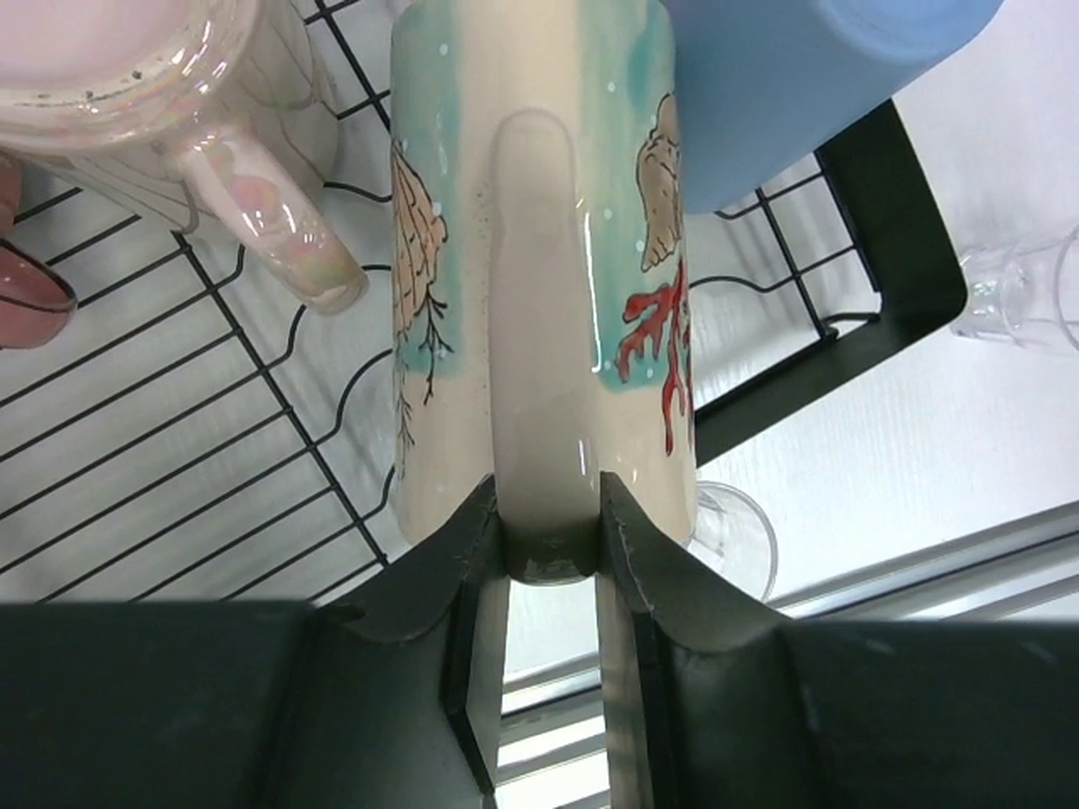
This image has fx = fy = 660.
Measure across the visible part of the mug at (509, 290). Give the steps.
True span ≈ 7.4 cm
Endpoints: (393, 292), (686, 289)
Span in the image = sqrt((686 - 393)^2 + (292 - 289)^2) = 293 px
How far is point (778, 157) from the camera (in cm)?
21.1
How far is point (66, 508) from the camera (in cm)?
24.8
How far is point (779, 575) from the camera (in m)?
0.33
